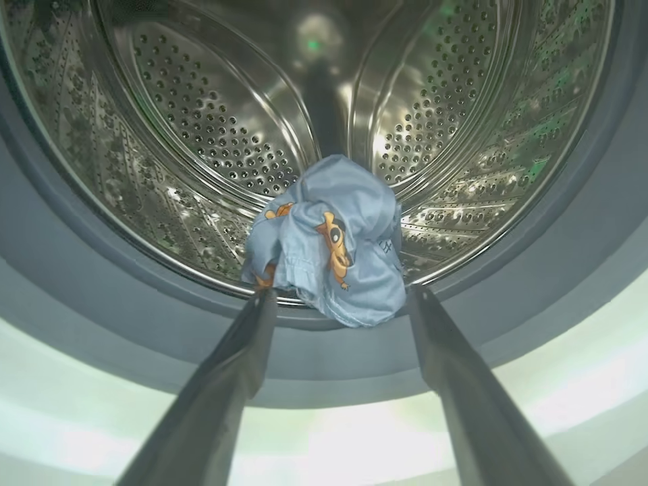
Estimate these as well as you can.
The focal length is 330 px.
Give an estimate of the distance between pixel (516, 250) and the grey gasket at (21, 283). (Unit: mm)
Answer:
264 millimeters
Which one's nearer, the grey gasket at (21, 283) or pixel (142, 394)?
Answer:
the grey gasket at (21, 283)
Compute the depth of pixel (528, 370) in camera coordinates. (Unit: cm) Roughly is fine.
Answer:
20 centimeters
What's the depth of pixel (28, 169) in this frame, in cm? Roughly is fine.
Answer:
16 centimeters
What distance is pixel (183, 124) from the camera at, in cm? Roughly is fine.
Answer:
47 centimeters
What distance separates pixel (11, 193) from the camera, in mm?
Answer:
148 millimeters
